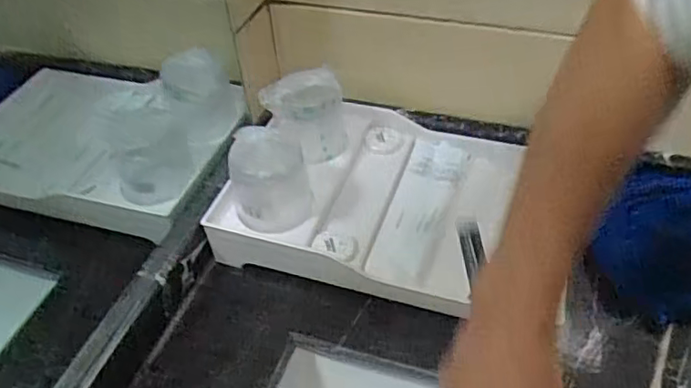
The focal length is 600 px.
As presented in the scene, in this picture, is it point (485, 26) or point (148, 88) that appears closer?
point (485, 26)

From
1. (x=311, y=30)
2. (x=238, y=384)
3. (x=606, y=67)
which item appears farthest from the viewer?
(x=311, y=30)

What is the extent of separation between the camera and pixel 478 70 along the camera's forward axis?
646mm

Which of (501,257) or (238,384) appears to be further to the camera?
(238,384)

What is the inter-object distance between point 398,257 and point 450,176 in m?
0.12

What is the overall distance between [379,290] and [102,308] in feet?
0.85

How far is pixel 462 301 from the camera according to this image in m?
0.51

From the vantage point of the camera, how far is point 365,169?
0.62 meters

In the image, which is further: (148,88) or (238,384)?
(148,88)

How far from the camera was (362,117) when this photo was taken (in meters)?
0.66

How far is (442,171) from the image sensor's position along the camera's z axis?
62.5 centimetres

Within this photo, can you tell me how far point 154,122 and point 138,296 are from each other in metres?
0.17

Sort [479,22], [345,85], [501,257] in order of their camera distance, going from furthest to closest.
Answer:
[345,85] > [479,22] > [501,257]

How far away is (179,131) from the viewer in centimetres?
60.4

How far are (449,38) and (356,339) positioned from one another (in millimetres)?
312

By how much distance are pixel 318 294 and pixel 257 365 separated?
0.272ft

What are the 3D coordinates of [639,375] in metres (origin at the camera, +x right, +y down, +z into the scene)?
(0.246, 0.152, 0.499)

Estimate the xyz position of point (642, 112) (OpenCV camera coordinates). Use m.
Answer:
(0.167, -0.046, 0.335)

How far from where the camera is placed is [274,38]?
666mm

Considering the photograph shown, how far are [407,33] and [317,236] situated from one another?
0.23 meters

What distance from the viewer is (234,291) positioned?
1.835 feet

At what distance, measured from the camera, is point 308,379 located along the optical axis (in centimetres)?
57.4

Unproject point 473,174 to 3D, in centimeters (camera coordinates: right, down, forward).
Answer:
(13.5, -2.1, 62.8)
